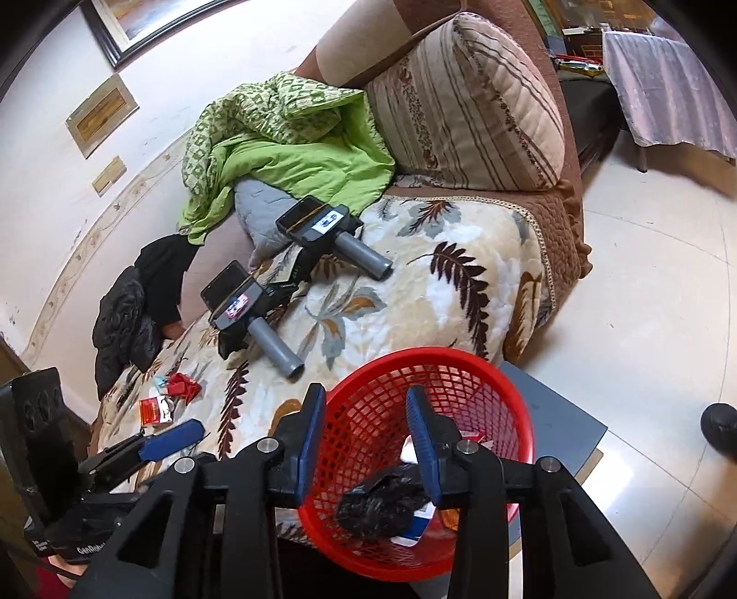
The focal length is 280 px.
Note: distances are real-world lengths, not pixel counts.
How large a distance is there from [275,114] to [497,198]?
0.732 m

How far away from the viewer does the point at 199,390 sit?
46.9 centimetres

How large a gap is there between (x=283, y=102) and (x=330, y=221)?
540 mm

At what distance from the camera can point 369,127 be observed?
617mm

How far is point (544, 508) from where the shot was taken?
52 millimetres

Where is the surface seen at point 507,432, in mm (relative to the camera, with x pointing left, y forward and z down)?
(-116, 193, 92)

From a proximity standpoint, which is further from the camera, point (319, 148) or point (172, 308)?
point (172, 308)

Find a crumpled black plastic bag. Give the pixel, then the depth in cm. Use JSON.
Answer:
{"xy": [383, 502], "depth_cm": 21.7}

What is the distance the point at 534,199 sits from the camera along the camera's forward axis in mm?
359

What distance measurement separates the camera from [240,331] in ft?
1.217

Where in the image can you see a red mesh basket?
(488, 373)

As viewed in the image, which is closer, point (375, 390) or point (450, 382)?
point (450, 382)

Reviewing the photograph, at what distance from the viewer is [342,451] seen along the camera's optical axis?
0.278m

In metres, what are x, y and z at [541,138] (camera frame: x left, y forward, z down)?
(-0.268, 0.297, -0.270)

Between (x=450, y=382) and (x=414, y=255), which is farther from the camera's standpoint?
(x=414, y=255)

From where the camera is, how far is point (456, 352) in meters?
0.245

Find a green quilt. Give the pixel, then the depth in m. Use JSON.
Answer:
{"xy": [286, 152], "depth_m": 0.679}

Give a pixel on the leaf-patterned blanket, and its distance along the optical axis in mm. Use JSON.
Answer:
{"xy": [415, 286], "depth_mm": 360}

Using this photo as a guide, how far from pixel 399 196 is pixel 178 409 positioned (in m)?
0.669

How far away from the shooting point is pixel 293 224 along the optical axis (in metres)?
0.448

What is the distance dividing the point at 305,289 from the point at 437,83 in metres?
0.463
